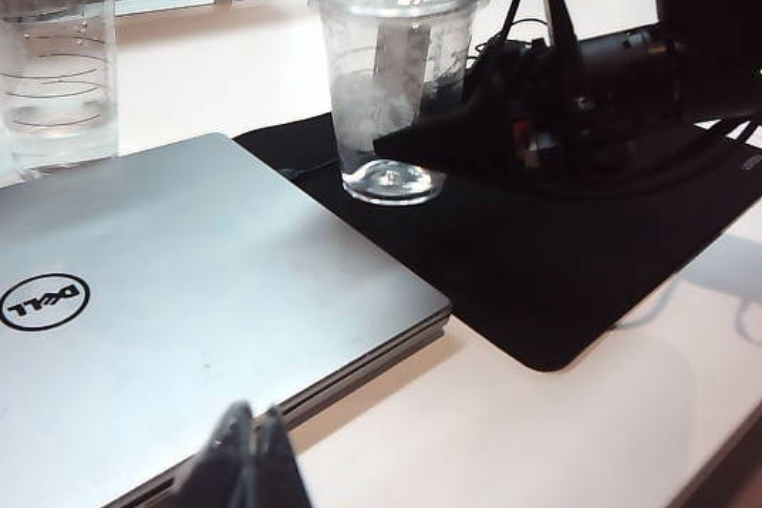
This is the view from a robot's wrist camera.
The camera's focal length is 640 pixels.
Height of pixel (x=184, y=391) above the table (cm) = 1.9
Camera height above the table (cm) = 23.2
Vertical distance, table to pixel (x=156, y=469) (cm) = 1.9
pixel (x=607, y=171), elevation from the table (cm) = 6.8
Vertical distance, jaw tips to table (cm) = 15.2
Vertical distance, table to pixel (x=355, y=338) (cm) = 1.8
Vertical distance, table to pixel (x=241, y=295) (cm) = 1.9
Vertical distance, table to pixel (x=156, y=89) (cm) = 0.0
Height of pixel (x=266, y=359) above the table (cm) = 1.9
